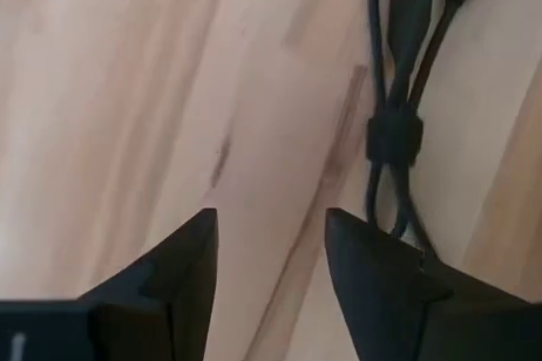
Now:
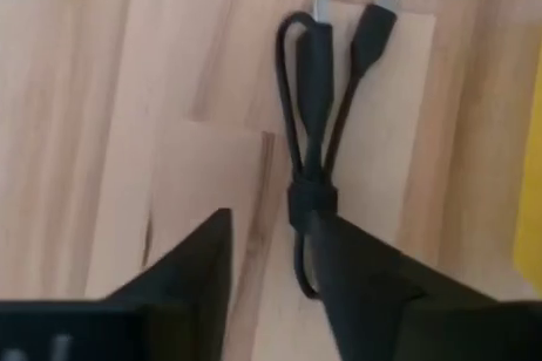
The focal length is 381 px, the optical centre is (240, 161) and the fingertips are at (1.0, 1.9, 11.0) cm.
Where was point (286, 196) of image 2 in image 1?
[367, 129]
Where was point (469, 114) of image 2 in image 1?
out of view
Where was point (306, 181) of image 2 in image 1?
[388, 112]
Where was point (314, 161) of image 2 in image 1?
[400, 91]
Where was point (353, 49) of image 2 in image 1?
out of view
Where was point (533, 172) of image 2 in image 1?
out of view
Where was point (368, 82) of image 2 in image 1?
[472, 14]
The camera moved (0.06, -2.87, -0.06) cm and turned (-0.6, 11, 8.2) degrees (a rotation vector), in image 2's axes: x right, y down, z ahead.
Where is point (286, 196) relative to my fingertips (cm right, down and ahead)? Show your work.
Same point in image 1: (367, 129)
Lens distortion: small
Corrected for the turn = (367, 129) rotated by (0.6, -11, -8.2) degrees = (284, 114)
Disparity in y = 114 - 196 = -82 px
Pixels from centre = 114 - 161 = -47 px
Depth = (focal length × move down - pixels from centre × move ahead) / disparity = (381 × (-2.87) - (-47) × (-0.06)) / (-82) = (-1093.47 - 2.82) / (-82) = -1096.29 / (-82) = 13.4 cm
Right of the camera = (x - centre x) × depth / focal length = (286 - 240) × 13.4 / 381 = 1.6 cm
Down from the camera = (y - centre y) × depth / focal length = (196 - 161) × 13.4 / 381 = 1.2 cm
Offset = (right, down, depth) - fingertips = (1.6, 1.2, 13.4) - (1.0, 1.9, 11.0) = (0.6, -0.7, 2.4) cm
Between the fingers? no
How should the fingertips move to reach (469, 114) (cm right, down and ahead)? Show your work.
Same point in image 1: out of view, so can't triangulate
Depth ≈ 13.3 cm
Right of the camera = (x - centre x) × depth / focal length = (469 - 240) × 13.3 / 381 = 8.0 cm
Down from the camera = (y - centre y) × depth / focal length = (114 - 161) × 13.3 / 381 = -1.6 cm
Offset = (right, down, depth) - fingertips = (8.0, -1.6, 13.3) - (1.0, 1.9, 11.0) = (7.0, -3.5, 2.3) cm
Between the fingers? no
